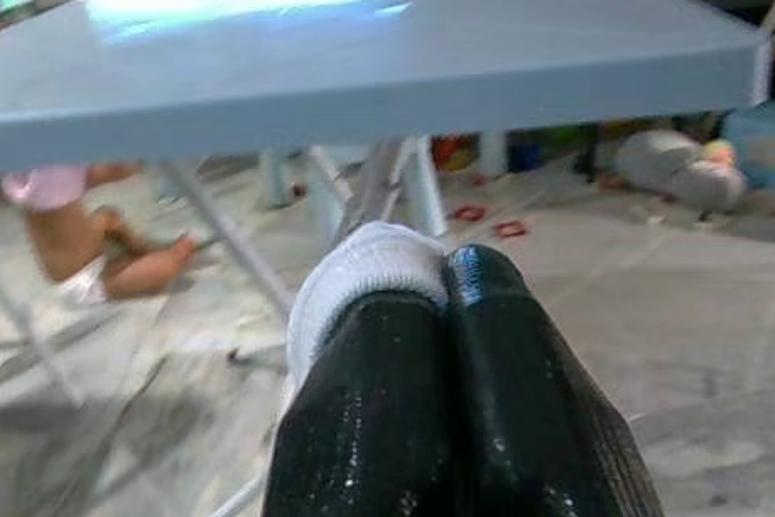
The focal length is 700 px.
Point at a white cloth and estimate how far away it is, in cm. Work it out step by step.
Pixel: (380, 262)
Endpoints: (288, 329), (441, 246)
Apparent span = √((441 - 288)² + (329 - 246)²) = 174 px
Actual span ≈ 2.3 cm
Depth = focal length × actual span / apparent span = 700 × 2.3 / 174 = 9.3 cm
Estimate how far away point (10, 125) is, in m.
0.530
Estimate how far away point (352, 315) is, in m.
0.077
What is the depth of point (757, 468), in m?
1.030
